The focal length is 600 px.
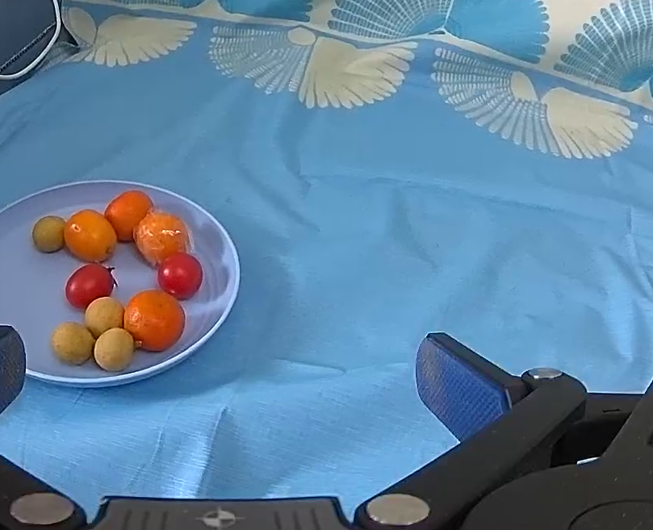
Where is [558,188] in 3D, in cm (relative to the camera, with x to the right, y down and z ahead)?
(23.2, -6.9, 56.4)

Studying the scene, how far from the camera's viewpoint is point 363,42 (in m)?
0.703

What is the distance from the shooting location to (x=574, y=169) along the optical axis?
23.40 inches

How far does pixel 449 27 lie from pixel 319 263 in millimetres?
396

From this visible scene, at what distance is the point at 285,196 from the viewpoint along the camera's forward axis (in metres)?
0.511

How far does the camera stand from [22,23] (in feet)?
1.892

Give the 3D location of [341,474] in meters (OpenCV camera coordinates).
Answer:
(0.011, 0.118, 0.327)

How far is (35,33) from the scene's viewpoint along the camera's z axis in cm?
61.1

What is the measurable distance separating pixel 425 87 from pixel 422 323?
35.0cm

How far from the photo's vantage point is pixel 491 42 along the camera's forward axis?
672 mm

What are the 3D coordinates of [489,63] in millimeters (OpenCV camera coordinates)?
(202, -234, 681)

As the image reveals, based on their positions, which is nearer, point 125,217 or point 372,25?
point 125,217

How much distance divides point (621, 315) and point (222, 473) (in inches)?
13.00

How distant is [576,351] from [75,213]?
14.99 inches

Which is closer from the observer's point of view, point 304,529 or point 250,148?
point 304,529

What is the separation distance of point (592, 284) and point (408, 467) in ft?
0.797

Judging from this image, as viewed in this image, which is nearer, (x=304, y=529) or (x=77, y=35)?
(x=304, y=529)

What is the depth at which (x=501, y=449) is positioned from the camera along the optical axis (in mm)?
77

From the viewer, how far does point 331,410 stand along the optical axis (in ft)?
1.141

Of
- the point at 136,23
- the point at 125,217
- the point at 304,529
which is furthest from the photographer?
the point at 136,23

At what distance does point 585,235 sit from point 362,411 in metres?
0.295

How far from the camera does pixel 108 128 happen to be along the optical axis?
0.549m

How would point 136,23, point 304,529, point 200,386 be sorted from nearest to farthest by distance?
point 304,529 → point 200,386 → point 136,23
